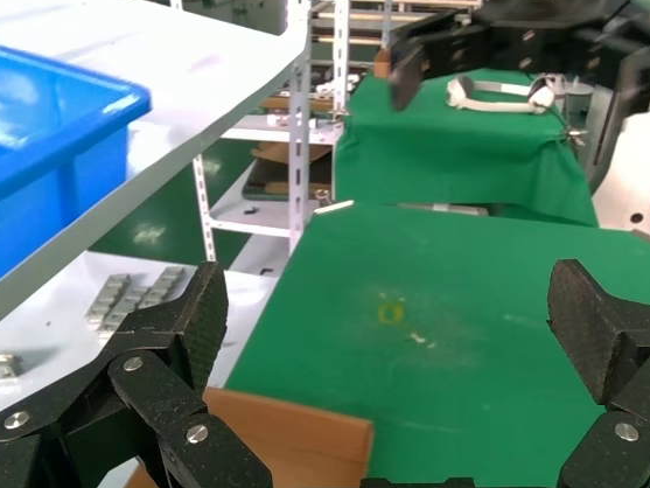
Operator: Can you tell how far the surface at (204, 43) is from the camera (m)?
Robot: Approximately 0.637 metres.
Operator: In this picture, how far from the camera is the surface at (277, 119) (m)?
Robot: Approximately 1.651 metres.
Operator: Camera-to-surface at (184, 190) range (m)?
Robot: Approximately 2.673 metres.
